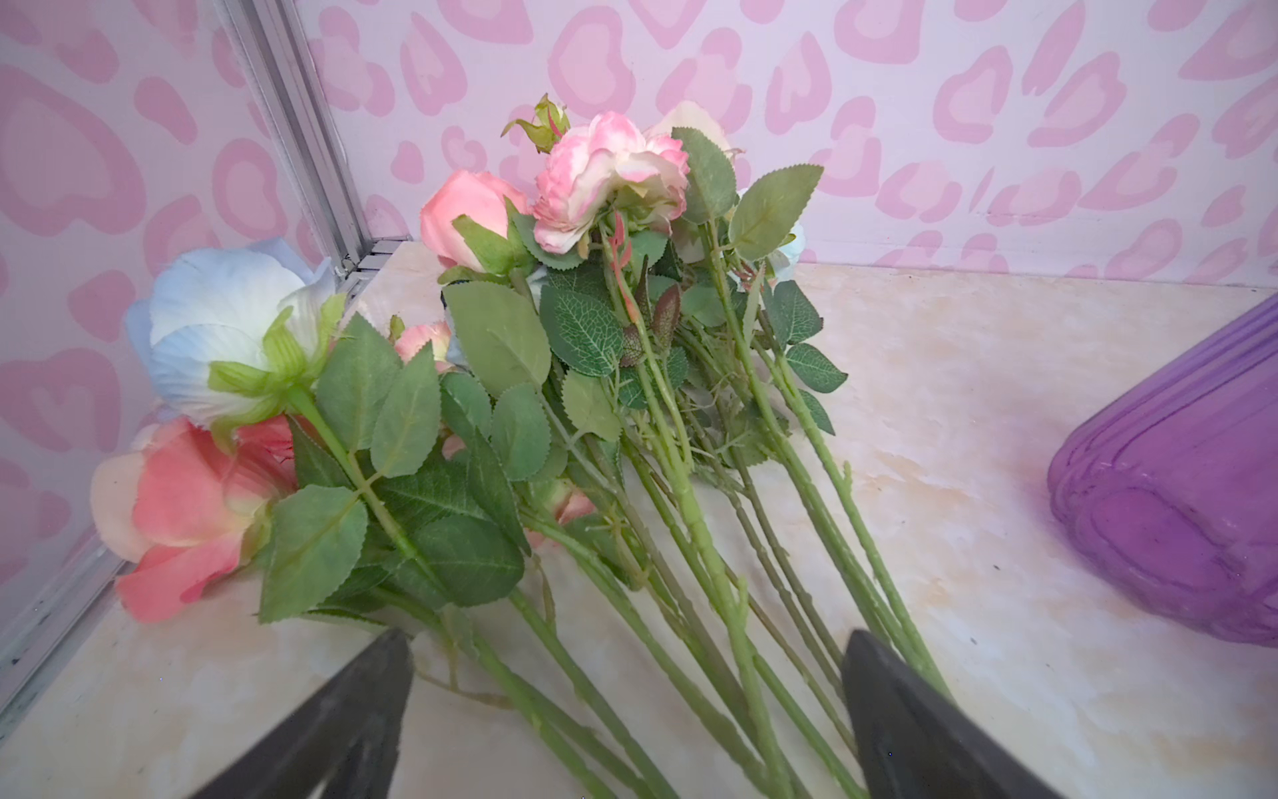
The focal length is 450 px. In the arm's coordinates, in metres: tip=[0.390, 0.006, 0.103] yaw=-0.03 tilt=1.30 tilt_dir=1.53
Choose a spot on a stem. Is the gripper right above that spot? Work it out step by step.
Stem: pixel (583, 686)
Going straight down, the gripper lands at: (613, 754)
Error right in the image ≈ -0.012 m
Error up in the image ≈ 0.017 m
Image right, in the arm's axes = (cos(yaw), sin(yaw)) = (cos(-0.03), sin(-0.03)) = (1.000, -0.030)
Image up, in the arm's axes = (-sin(yaw), cos(yaw)) = (0.030, 1.000)
Move = error right × image right + error up × image up = -0.012 × (1.000, -0.030) + 0.017 × (0.030, 1.000) = (-0.011, 0.017) m
New position = tip + move = (0.390, 0.006) + (-0.011, 0.017) = (0.379, 0.023) m
Distance to move = √((-0.011)² + 0.017²) = 0.02025 m
Lined up (within 0.02 m)? 0.02025 ≥ 0.02, so no
